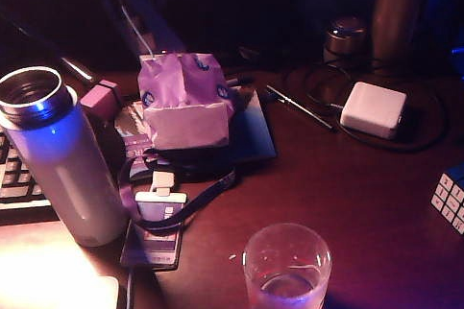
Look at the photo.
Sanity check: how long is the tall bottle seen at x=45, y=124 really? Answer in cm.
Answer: About 20.3 cm
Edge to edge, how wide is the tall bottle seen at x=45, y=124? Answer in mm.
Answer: About 65 mm
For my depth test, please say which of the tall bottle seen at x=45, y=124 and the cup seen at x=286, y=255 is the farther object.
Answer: The cup
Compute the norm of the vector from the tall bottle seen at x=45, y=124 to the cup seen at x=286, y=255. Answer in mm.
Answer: About 247 mm
